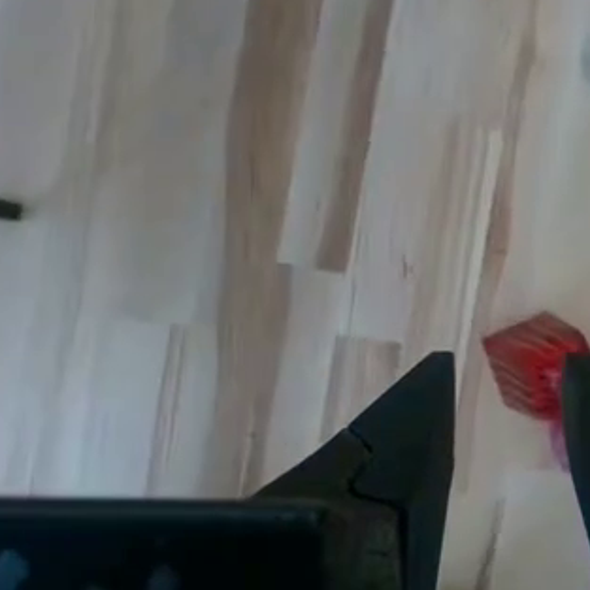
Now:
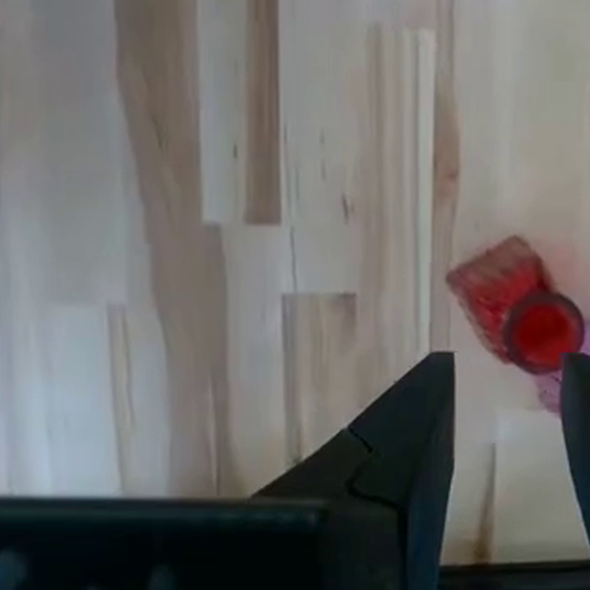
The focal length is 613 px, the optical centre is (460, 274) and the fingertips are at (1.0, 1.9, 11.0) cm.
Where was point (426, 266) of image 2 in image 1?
[467, 328]
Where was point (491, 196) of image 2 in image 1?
[529, 277]
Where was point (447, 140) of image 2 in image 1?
[501, 223]
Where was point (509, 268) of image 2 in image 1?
[544, 335]
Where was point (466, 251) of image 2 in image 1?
[502, 320]
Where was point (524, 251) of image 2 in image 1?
[554, 325]
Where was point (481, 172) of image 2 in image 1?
[525, 254]
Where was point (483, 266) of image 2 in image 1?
[517, 333]
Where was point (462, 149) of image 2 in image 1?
[512, 232]
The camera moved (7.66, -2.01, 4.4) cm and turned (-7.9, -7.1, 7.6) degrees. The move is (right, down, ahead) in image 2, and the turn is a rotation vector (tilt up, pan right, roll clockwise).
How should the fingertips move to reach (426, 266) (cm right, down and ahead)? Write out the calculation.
In image 1: (467, 328)
Lens distortion: small
Corrected for the turn = (467, 328) rotated by (7.9, 7.1, -7.6) degrees = (545, 237)
Disparity in x = 545 - 426 = 119 px
Pixels from centre = 545 - 460 = 85 px
Depth = (focal length * move right - pixels from centre * move ahead) / disparity = (613 * 7.66 - 85 * 4.4) / 119 = (4695.58 - 374) / 119 = 4321.58 / 119 = 36.3 cm
Right of the camera = (x - centre x) * depth / focal length = (426 - 460) * 36.3 / 613 = -2.0 cm
Down from the camera = (y - centre y) * depth / focal length = (266 - 274) * 36.3 / 613 = -0.5 cm
Offset = (right, down, depth) - fingertips = (-2.0, -0.5, 36.3) - (1.0, 1.9, 11.0) = (-3.0, -2.4, 25.3) cm
Between the fingers? no
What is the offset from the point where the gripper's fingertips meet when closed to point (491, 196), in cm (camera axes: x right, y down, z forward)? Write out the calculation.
In image 1: (529, 277)
Lens distortion: small
Corrected for the turn = (529, 277) rotated by (7.9, 7.1, -7.6) degrees = (602, 177)
Disparity in x = 602 - 491 = 111 px
Pixels from centre = 602 - 460 = 142 px
Depth = (focal length * move right - pixels from centre * move ahead) / disparity = (613 * 7.66 - 142 * 4.4) / 111 = (4695.58 - 624.8) / 111 = 4070.78 / 111 = 36.7 cm
Right of the camera = (x - centre x) * depth / focal length = (491 - 460) * 36.7 / 613 = 1.9 cm
Down from the camera = (y - centre y) * depth / focal length = (196 - 274) * 36.7 / 613 = -4.7 cm
Offset = (right, down, depth) - fingertips = (1.9, -4.7, 36.7) - (1.0, 1.9, 11.0) = (0.9, -6.6, 25.7) cm
Between the fingers? no
